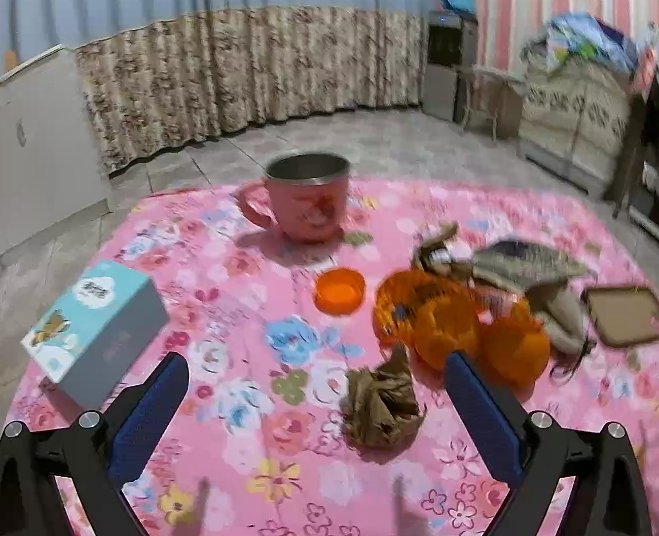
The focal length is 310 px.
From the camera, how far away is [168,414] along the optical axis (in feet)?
0.273

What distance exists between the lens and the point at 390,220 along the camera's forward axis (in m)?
0.325

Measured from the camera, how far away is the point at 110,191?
1352mm

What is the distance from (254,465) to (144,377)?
4.09 inches

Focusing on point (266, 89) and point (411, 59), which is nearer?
point (266, 89)

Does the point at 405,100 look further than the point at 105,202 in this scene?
Yes

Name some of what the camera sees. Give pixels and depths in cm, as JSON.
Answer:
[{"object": "orange cap", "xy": [340, 289], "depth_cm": 24.7}, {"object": "crumpled brown paper wad", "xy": [380, 403], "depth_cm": 14.4}, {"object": "pink mug", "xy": [308, 203], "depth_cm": 25.8}, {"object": "pink flowered tablecloth", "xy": [264, 452], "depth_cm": 15.4}, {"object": "light blue box", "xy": [95, 325], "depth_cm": 16.2}]

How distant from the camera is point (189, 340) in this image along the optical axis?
213 mm

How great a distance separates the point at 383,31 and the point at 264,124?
4.337ft

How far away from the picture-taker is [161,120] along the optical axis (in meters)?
1.707

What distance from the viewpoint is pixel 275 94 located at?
81.03 inches

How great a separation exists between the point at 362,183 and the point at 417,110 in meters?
2.808

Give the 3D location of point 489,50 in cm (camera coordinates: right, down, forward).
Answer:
(141.2, -186.4, 196.6)

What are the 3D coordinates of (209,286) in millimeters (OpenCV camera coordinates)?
(-104, 16, 257)

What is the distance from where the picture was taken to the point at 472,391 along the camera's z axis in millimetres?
84

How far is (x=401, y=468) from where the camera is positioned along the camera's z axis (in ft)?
0.478

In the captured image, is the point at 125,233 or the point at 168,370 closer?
the point at 168,370

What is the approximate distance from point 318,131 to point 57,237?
1.801m
